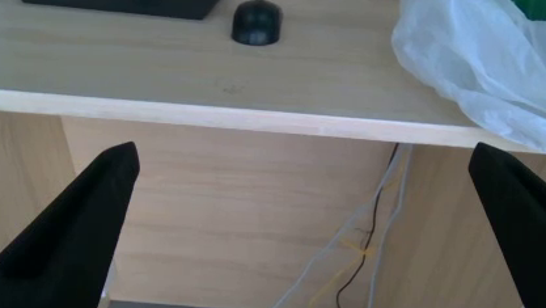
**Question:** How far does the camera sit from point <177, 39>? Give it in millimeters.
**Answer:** 432 millimeters

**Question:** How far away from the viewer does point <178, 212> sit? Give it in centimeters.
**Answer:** 100 centimeters

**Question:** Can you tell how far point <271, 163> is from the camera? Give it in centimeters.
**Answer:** 90 centimeters

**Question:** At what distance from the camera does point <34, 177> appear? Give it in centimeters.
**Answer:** 80 centimeters

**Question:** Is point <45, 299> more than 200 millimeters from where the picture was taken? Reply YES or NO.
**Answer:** NO

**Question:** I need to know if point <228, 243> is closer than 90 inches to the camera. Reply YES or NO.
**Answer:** YES

